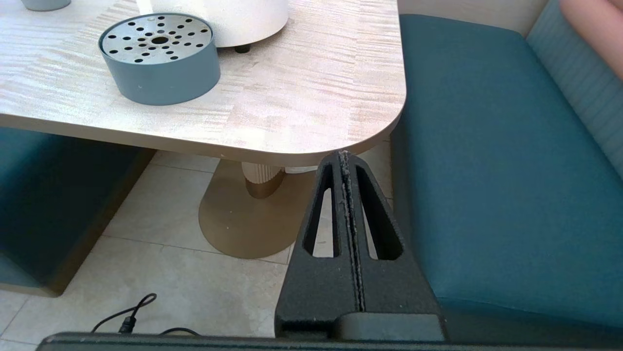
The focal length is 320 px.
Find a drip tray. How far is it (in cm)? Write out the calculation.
Location: (158, 57)
Opposite edges: (109, 70), (215, 47)
Size in the image = √((215 − 109)² + (70 − 47)²) = 108 px
Real size ≈ 11.9 cm
Depth = focal length × real size / size in the image = 320 × 11.9 / 108 = 35.3 cm
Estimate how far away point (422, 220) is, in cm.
60.1
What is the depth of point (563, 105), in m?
0.82
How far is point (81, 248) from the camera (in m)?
0.91
